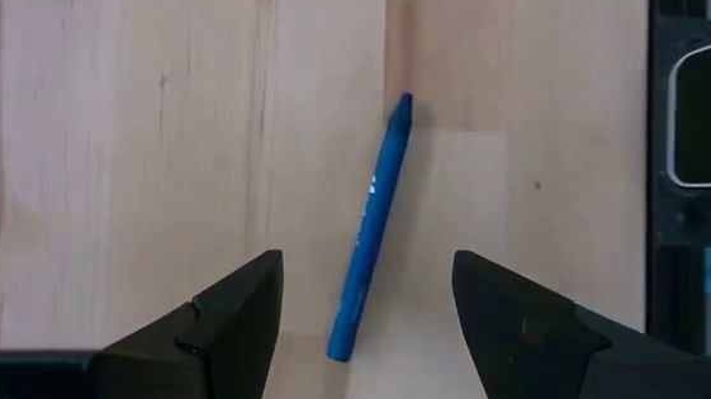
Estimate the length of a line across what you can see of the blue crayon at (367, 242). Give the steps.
Physical size ~ 9.1 cm
Opposite edges: (336, 360), (407, 92)
Size in pixels = sqrt((407 - 336)**2 + (360 - 92)**2) = 277 px
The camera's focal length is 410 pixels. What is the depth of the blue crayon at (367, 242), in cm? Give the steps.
Depth = focal length * physical size / size in pixels = 410 * 9.1 / 277 = 13.5 cm
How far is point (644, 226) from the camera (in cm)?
14.3
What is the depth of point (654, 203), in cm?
14.1
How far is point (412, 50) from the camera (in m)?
0.140
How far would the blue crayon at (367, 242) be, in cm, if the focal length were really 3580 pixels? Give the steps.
Depth = focal length * physical size / size in pixels = 3580 * 9.1 / 277 = 117.6 cm
